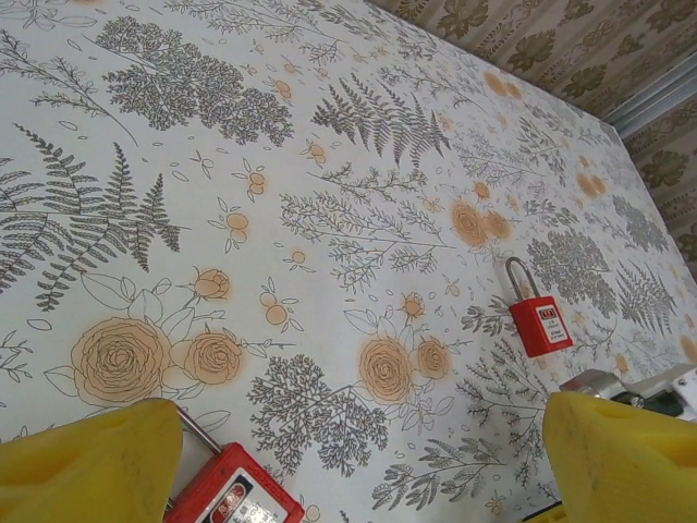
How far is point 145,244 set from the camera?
0.718ft

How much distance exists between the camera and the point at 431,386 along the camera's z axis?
0.279 meters

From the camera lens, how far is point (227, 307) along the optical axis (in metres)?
0.228

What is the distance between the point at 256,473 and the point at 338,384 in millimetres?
73

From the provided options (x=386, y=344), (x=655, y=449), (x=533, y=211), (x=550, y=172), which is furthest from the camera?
(x=550, y=172)

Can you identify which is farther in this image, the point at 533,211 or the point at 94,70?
the point at 533,211

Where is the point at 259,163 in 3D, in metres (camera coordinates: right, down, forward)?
(-0.062, -0.065, 0.282)

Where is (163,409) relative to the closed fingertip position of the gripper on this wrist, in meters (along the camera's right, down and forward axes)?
(-0.041, -0.004, -0.006)

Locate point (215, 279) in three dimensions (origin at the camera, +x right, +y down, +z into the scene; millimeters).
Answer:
(-75, 9, 231)

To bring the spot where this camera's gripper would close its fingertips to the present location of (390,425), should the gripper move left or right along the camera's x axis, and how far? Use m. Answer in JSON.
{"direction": "right", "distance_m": 0.021}

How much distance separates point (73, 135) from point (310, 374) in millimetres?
181

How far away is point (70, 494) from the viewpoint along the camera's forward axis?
0.198 feet

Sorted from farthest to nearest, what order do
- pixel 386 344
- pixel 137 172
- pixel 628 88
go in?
1. pixel 628 88
2. pixel 386 344
3. pixel 137 172

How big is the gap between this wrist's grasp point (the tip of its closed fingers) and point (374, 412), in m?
0.164

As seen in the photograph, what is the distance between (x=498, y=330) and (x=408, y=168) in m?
0.155

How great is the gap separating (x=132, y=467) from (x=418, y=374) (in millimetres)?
221

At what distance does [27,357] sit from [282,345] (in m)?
0.114

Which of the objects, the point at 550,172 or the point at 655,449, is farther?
the point at 550,172

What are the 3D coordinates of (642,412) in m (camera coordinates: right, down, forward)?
(0.054, 0.028, 0.078)

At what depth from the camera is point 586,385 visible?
8.71 inches

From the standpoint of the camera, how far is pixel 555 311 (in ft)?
1.175

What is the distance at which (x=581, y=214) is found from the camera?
1.692ft

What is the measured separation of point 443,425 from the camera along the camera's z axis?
0.271m

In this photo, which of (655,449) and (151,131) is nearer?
(655,449)

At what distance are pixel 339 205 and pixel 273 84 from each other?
109mm

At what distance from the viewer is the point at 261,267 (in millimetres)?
250

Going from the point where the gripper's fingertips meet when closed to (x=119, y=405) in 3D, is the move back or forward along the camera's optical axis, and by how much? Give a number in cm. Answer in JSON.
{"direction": "forward", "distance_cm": 8.9}
